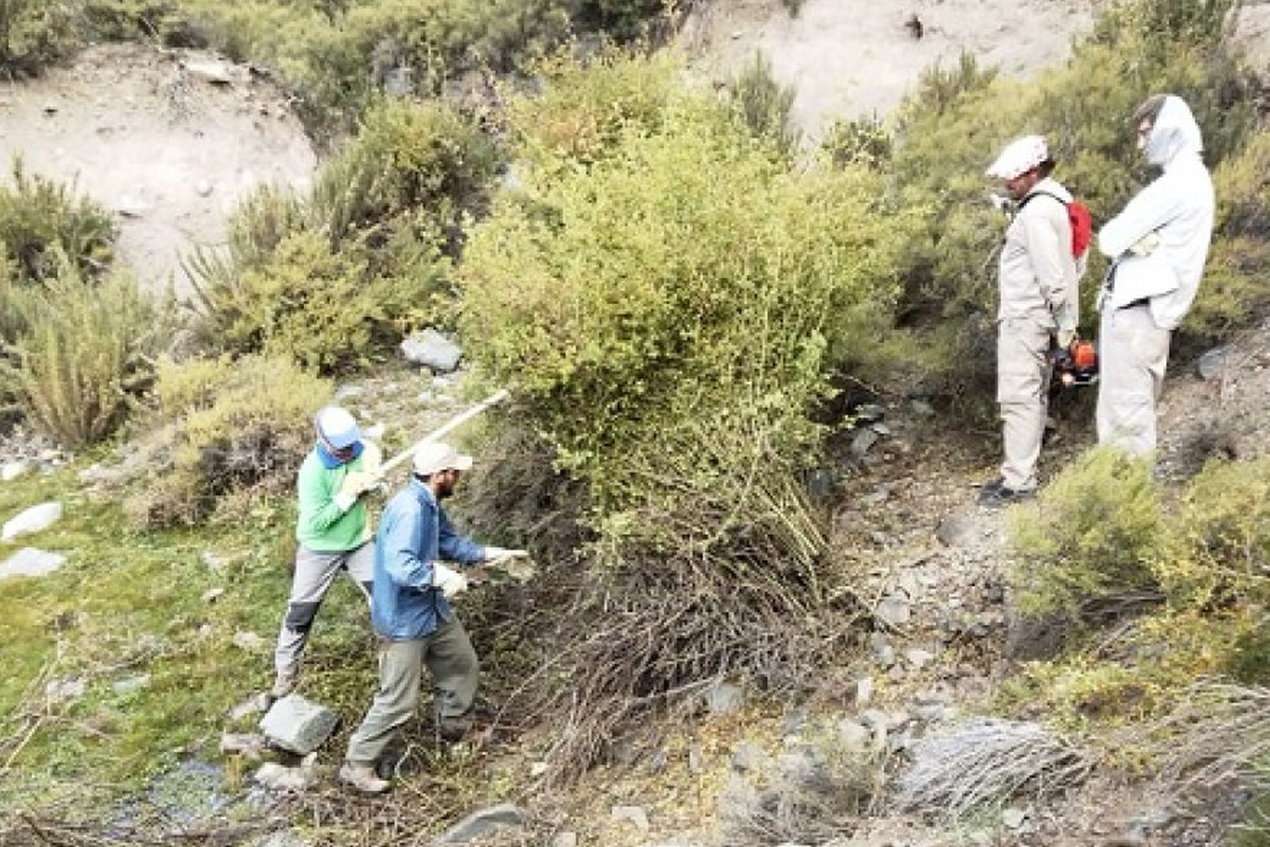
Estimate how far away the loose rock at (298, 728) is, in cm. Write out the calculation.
Edges: (265, 712), (328, 738)
Actual span ≈ 32.6 cm
Span in pixels = sqrt((328 - 265)^2 + (738 - 712)^2) = 68 px
Focal length ≈ 1100 px
Distance from the camera = focal length * actual span / span in pixels = 1100 * 32.6 / 68 = 527.4 cm
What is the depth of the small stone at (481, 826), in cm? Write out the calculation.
Edges: (437, 839), (524, 814)
Actual span ≈ 38.1 cm
Span in pixels = sqrt((524 - 437)^2 + (839 - 814)^2) = 91 px
Distance from the camera = focal length * actual span / span in pixels = 1100 * 38.1 / 91 = 460.5 cm
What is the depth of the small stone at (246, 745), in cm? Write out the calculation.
Edges: (219, 743), (268, 749)
Actual span ≈ 24.5 cm
Span in pixels = sqrt((268 - 219)^2 + (749 - 743)^2) = 49 px
Distance from the camera = focal length * actual span / span in pixels = 1100 * 24.5 / 49 = 550.0 cm
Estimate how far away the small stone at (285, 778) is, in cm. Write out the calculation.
Edges: (253, 775), (311, 782)
Actual span ≈ 27.2 cm
Span in pixels = sqrt((311 - 253)^2 + (782 - 775)^2) = 58 px
Distance from the camera = focal length * actual span / span in pixels = 1100 * 27.2 / 58 = 515.9 cm
